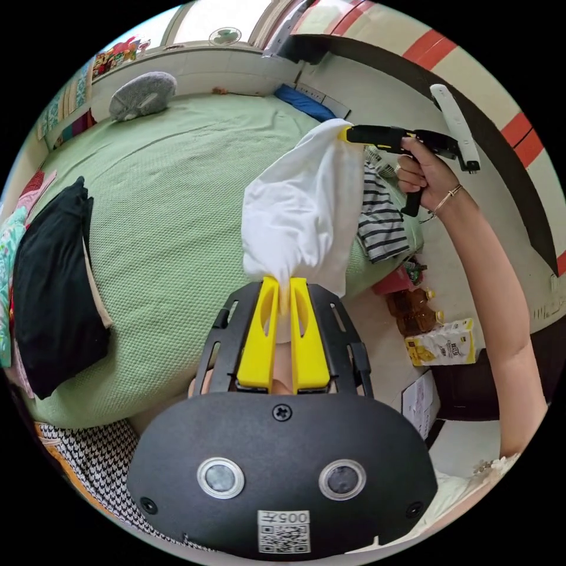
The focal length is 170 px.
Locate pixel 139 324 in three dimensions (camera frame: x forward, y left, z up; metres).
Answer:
(0.225, 0.264, -0.068)

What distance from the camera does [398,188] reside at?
29.67 inches

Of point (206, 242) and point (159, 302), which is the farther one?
point (206, 242)

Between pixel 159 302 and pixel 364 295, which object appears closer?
pixel 159 302

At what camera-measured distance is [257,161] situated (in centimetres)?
42.7

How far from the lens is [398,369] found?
3.375 ft

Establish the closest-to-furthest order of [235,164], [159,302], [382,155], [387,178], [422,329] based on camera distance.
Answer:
[159,302]
[235,164]
[382,155]
[387,178]
[422,329]

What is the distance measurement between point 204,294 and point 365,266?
0.44 meters

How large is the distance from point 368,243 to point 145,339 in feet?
1.88

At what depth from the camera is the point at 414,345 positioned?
1.04 m

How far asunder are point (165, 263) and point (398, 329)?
1.50m

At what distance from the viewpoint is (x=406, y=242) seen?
1.729 feet

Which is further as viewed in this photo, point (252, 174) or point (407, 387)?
point (407, 387)

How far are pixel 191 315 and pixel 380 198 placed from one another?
660mm

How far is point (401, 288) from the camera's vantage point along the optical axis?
92.6 cm

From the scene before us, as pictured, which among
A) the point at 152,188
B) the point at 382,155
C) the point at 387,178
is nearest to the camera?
the point at 152,188

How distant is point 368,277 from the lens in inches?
18.86

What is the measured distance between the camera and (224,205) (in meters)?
0.34

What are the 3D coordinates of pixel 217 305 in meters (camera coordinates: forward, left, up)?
(0.283, 0.121, -0.033)

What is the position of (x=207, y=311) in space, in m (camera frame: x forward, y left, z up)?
(0.277, 0.138, -0.044)

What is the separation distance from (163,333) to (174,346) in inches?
1.24

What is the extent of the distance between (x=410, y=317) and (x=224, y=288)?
51.52 inches

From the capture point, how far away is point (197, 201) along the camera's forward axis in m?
0.33
